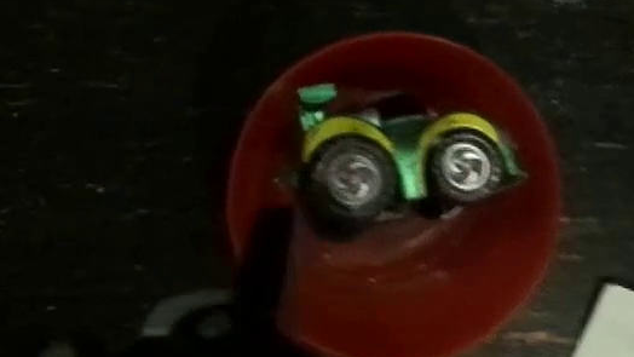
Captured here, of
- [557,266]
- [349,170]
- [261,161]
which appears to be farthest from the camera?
[557,266]

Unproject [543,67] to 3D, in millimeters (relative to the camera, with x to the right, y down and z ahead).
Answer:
(92, -45, 352)

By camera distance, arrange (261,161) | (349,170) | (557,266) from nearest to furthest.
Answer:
(349,170), (261,161), (557,266)

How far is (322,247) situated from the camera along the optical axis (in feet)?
1.18

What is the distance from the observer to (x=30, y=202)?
358 millimetres

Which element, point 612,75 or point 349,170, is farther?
point 612,75

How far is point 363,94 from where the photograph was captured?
0.32 m

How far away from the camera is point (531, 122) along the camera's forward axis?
30.8 centimetres

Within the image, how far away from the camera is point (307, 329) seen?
13.23 inches

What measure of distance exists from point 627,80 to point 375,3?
0.354 feet

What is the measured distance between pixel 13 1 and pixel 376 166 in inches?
6.26

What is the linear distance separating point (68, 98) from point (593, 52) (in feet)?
0.69

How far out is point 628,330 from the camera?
37.1 cm

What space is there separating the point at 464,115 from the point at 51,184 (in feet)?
0.54

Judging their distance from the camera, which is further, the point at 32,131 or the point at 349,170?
the point at 32,131

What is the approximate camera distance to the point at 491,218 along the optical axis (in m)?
0.35

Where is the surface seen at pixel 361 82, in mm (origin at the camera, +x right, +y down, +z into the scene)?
(16, -35, 321)

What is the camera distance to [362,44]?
0.30 meters

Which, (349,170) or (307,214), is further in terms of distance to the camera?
(307,214)

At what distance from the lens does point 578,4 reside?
348 millimetres

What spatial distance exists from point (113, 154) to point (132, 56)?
0.129 ft

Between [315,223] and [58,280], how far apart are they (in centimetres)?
11.0

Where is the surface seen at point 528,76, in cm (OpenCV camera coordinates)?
(8.6, -4.1, 35.3)
